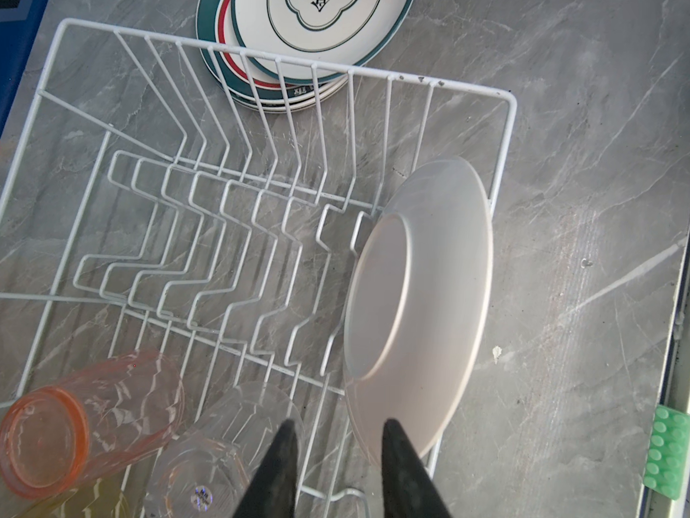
Question: Should the gripper go up or down in the onboard camera view so it's aimed squarely at the small green block?
1. up
2. down
Answer: 2

Question: how much left or right till im lined up with the small green block
1. left: 0.250 meters
2. right: 0.250 meters
Answer: 2

Question: What's the remaining forward stroke to the small green block?
1. 0.026 meters
2. 0.050 meters
3. 0.188 meters
4. 0.097 meters
Answer: 4

